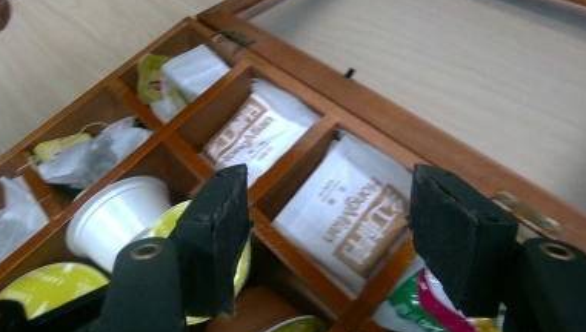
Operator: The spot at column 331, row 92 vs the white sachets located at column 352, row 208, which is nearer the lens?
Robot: white sachets located at column 352, row 208
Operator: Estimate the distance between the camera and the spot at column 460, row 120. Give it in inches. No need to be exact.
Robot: 8
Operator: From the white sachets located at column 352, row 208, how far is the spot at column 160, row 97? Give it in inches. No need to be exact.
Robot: 6
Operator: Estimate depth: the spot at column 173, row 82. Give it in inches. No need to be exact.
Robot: 8
